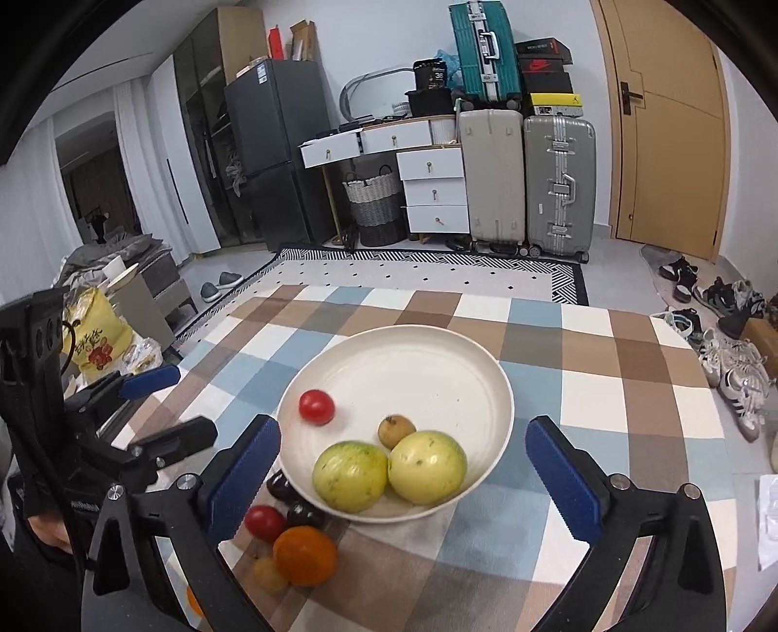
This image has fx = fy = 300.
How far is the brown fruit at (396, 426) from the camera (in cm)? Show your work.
Real size ≈ 3.1 cm
Endpoints: (379, 440), (408, 418)
Apparent size = sqrt((408 - 379)^2 + (440 - 418)^2) = 36 px
Distance = focal length * real size / apparent size = 300 * 3.1 / 36 = 25.8 cm
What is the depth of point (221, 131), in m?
1.923
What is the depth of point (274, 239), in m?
2.346
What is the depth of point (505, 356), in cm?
32.8
